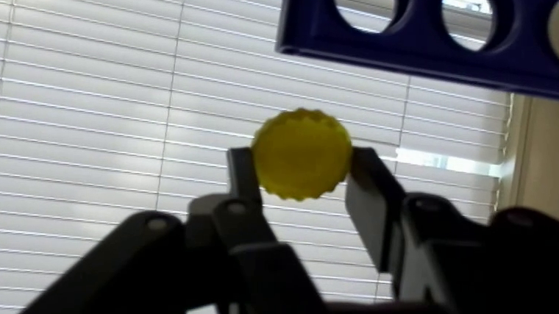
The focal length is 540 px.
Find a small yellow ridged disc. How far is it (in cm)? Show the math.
Location: (300, 146)
Edges: (254, 163), (351, 144)
Apparent size = sqrt((351 - 254)^2 + (163 - 144)^2) = 99 px
Real size: about 2.9 cm
Distance = focal length * real size / apparent size = 540 * 2.9 / 99 = 15.8 cm
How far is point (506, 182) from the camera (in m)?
0.765
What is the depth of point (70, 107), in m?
0.623
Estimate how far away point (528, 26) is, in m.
0.171
